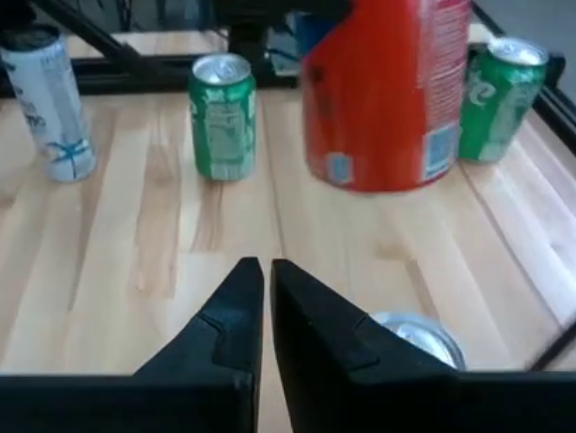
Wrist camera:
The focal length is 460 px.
the green can seen at (224,83) longest visible dimension: 12.7 centimeters.
estimated width of the green can seen at (224,83): 6.2 centimeters.
larger camera distance the green can seen at (224,83) or the red can seen at (385,59): The green can.
